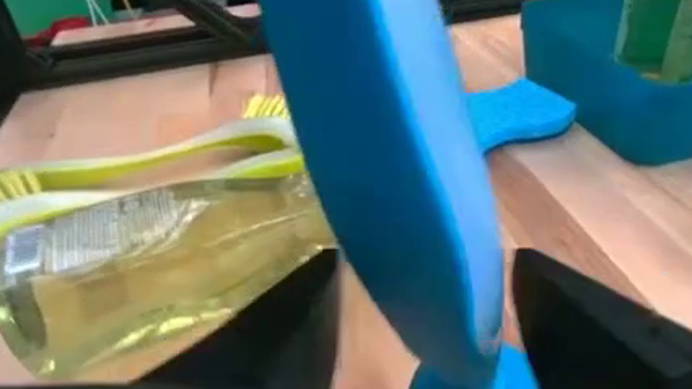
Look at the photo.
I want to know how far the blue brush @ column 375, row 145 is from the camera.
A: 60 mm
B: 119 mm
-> A
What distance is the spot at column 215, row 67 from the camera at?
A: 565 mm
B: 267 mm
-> A
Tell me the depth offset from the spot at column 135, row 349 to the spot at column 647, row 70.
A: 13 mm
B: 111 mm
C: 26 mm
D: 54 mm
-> B
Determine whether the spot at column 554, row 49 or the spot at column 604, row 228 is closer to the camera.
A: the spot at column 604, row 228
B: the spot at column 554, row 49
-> A
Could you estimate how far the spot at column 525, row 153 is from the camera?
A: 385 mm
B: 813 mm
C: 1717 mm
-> A
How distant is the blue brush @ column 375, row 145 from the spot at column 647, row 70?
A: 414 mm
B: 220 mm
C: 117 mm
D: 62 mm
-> A
